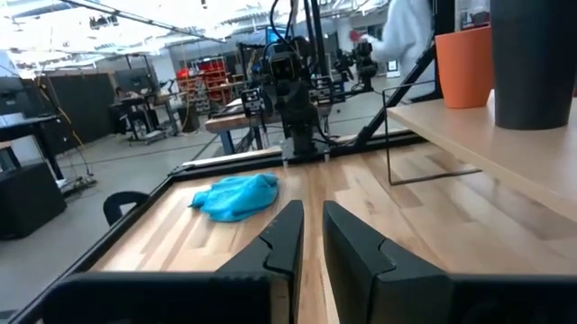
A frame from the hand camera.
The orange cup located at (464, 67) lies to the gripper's right.
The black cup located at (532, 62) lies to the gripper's right.
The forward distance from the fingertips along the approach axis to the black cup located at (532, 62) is 190 mm.
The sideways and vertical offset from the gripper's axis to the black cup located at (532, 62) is 215 mm to the right and 53 mm up.
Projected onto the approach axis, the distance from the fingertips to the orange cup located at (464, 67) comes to 315 mm.
